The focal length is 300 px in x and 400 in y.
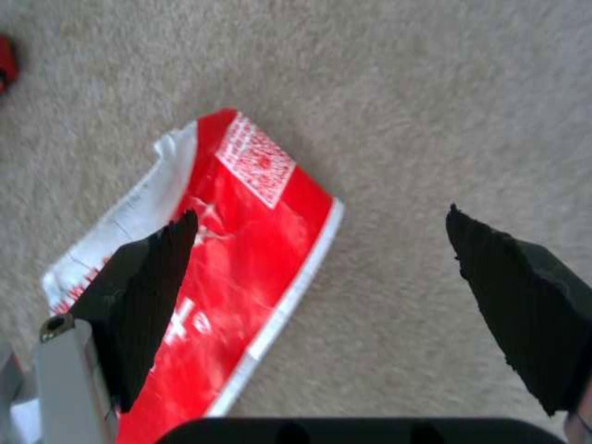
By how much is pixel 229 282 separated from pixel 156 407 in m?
0.068

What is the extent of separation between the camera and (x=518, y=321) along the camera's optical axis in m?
0.087

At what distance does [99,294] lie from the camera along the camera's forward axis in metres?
0.075

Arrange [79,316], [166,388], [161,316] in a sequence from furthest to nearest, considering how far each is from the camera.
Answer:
1. [166,388]
2. [161,316]
3. [79,316]

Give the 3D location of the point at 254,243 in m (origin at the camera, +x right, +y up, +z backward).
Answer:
(-0.026, -0.009, -0.187)

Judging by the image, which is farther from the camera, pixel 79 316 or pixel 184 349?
pixel 184 349

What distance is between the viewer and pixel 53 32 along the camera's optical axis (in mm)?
210

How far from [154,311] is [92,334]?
24mm

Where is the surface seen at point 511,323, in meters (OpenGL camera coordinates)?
(0.064, -0.022, -0.089)

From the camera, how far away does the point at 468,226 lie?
0.109 meters

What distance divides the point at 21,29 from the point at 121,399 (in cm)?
24.2

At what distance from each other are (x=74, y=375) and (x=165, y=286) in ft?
0.128

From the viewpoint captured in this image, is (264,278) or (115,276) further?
(264,278)

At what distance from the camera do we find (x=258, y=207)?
18.7 centimetres

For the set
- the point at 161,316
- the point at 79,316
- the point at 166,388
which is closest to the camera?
the point at 79,316

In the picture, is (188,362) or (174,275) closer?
(174,275)

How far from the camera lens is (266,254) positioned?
18.6 cm

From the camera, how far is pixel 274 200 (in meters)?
0.187

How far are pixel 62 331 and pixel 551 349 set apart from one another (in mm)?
117

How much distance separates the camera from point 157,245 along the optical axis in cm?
9.4

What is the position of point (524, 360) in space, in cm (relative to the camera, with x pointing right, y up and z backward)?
(6.5, -2.9, -8.5)

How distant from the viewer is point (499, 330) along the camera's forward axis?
9.4 centimetres
